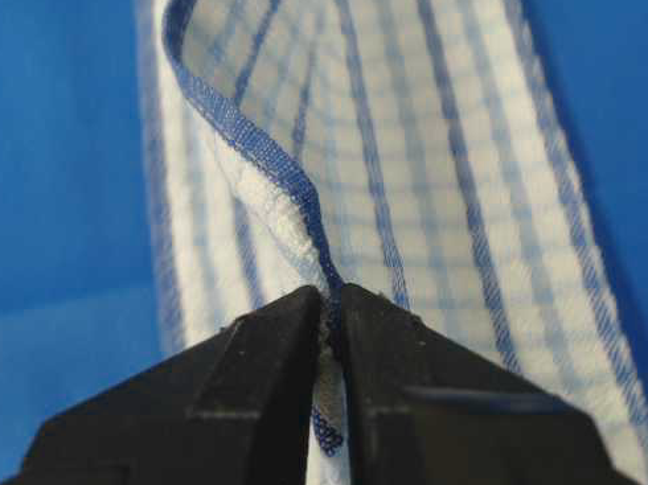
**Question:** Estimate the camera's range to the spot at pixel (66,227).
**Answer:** 28.0cm

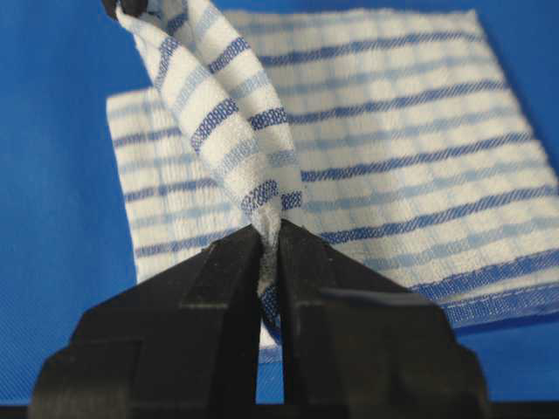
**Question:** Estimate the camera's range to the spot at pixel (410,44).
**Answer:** 26.6cm

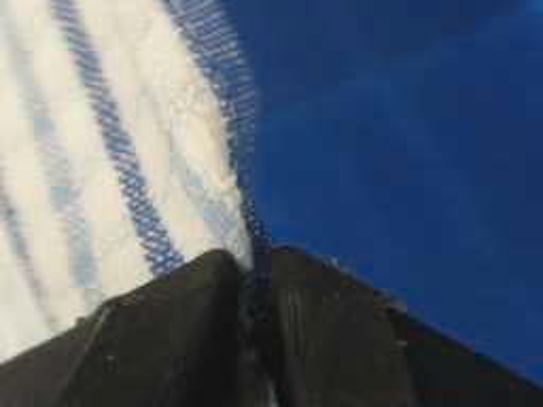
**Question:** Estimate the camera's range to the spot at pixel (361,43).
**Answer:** 27.6cm

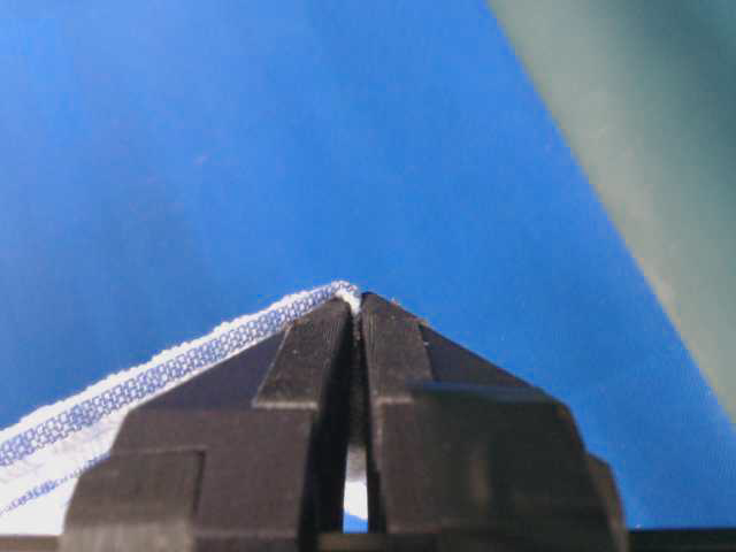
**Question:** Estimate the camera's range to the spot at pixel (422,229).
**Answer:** 32.6cm

